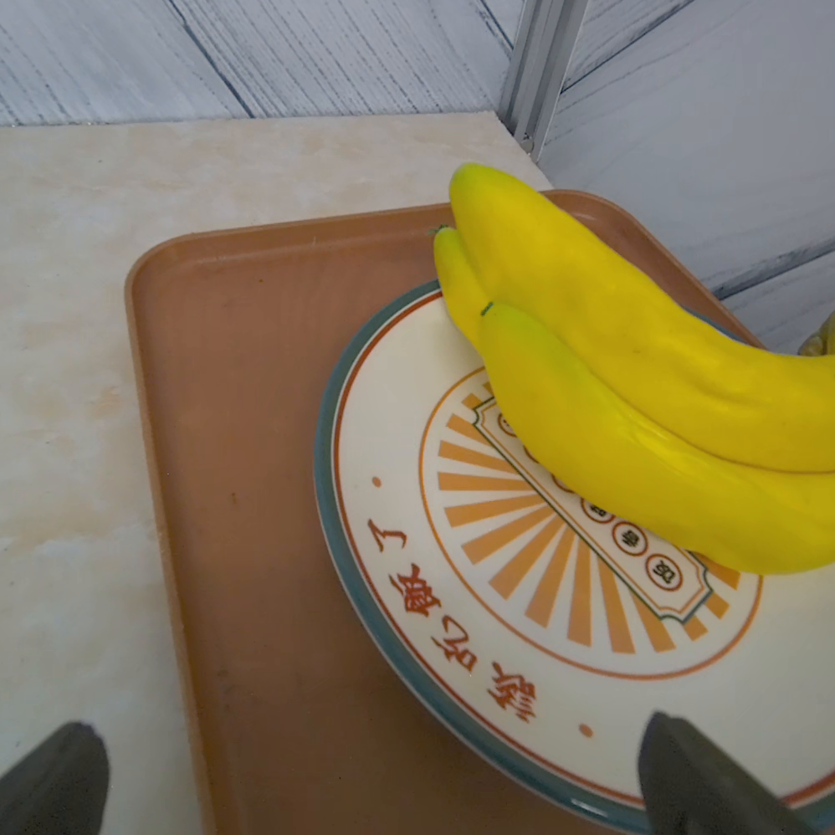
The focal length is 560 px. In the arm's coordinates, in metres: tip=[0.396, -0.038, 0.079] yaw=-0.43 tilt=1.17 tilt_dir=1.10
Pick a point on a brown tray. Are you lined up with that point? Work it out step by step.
Brown tray: pixel (340, 786)
Going straight down, the gripper lands at: (356, 783)
Gap right in the picture ≈ -0.004 m
Gap up in the picture ≈ -0.001 m
Picture right, in the arm's axes = (cos(yaw), sin(yaw)) = (cos(-0.43), sin(-0.43)) = (0.909, -0.417)
Picture up, in the arm's axes = (-sin(yaw), cos(yaw)) = (0.417, 0.909)
Move = gap right · picture right + gap up · picture up = -0.004 · (0.909, -0.417) + (-0.001) · (0.417, 0.909) = (-0.004, 0.001) m
Target = tip + move = (0.396, -0.038) + (-0.004, 0.001) = (0.392, -0.037) m
Distance to move = √((-0.004)² + 0.001²) = 0.004 m
Lined up (within 0.02 m)? 0.004 < 0.02, so yes
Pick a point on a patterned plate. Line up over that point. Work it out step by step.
Patterned plate: pixel (546, 622)
Going straight down, the gripper lands at: (356, 783)
Gap right in the picture ≈ 0.054 m
Gap up in the picture ≈ 0.037 m
Picture right, in the arm's axes = (cos(yaw), sin(yaw)) = (cos(-0.43), sin(-0.43)) = (0.909, -0.417)
Picture up, in the arm's axes = (-sin(yaw), cos(yaw)) = (0.417, 0.909)
Move = gap right · picture right + gap up · picture up = 0.054 · (0.909, -0.417) + 0.037 · (0.417, 0.909) = (0.065, 0.011) m
Target = tip + move = (0.396, -0.038) + (0.065, 0.011) = (0.461, -0.027) m
Distance to move = √(0.065² + 0.011²) = 0.066 m
Lined up before moving (within 0.02 m)? 0.066 ≥ 0.02, so no
